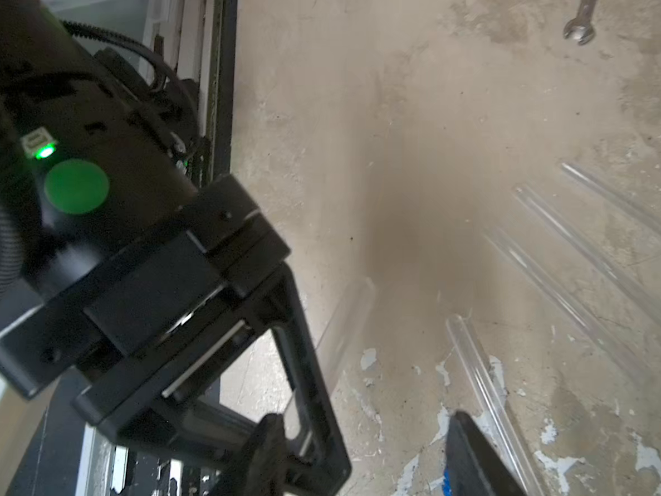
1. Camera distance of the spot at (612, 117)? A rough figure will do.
31 cm from the camera.
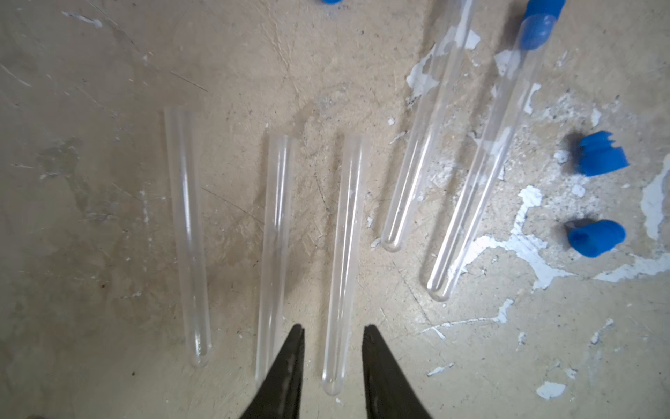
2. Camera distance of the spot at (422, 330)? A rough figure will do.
15 cm from the camera.
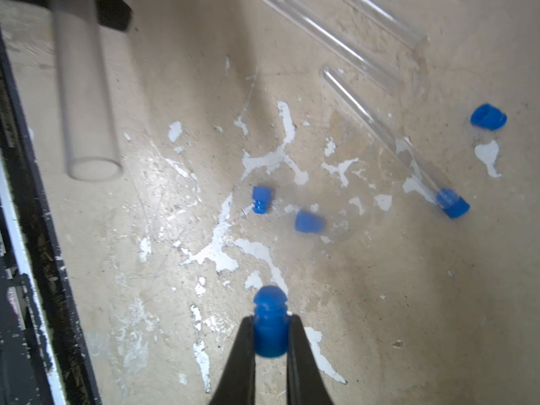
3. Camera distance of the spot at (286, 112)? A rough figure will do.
20 cm from the camera.
